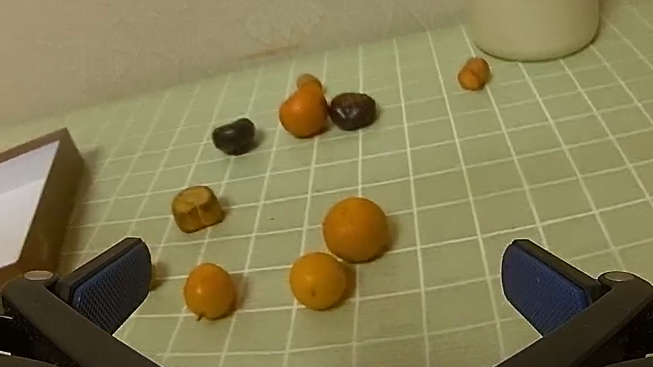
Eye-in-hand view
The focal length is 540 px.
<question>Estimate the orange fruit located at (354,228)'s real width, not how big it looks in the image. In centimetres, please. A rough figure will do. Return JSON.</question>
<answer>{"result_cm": 4}</answer>
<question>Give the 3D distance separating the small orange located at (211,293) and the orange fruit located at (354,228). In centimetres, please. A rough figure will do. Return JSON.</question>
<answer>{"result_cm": 9}</answer>
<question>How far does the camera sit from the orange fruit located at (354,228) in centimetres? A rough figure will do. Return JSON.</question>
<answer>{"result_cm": 30}</answer>
